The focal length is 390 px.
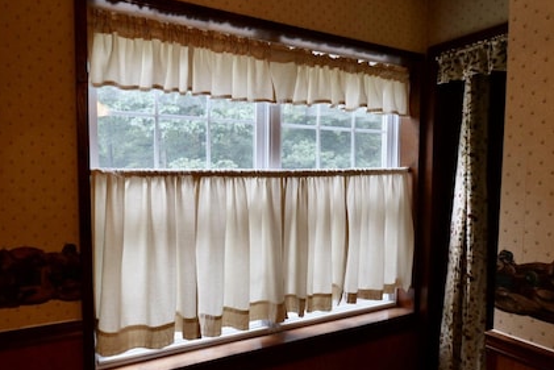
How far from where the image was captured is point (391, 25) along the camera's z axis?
7.42 ft

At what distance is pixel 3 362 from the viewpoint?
4.04ft

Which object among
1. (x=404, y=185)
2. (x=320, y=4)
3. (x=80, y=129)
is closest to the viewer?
(x=80, y=129)

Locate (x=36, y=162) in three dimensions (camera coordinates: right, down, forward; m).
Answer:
(-0.86, -0.08, 1.29)

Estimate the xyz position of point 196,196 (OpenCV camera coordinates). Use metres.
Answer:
(-0.36, 0.05, 1.66)

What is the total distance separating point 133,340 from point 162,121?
933 mm

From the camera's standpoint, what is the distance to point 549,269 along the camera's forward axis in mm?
1318

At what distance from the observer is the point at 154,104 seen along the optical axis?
1617mm

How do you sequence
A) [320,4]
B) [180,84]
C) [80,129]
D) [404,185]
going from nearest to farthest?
[80,129]
[180,84]
[320,4]
[404,185]

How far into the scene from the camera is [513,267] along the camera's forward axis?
4.59 ft

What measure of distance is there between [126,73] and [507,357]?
5.61 ft

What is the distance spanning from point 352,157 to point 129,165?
1276 mm

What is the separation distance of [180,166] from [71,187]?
1.58 feet

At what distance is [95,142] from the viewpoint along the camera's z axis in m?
1.49

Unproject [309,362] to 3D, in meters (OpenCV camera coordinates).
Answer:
(0.16, 0.93, 2.02)

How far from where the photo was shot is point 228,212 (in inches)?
69.3

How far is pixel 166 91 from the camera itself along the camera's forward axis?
5.10 feet

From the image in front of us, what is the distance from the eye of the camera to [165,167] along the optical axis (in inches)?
64.7

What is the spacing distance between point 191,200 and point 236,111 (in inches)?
19.9

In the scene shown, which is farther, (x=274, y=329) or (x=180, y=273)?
(x=274, y=329)

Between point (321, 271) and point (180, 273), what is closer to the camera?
point (180, 273)

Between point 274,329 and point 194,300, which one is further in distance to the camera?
point 274,329

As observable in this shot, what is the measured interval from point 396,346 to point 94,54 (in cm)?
224
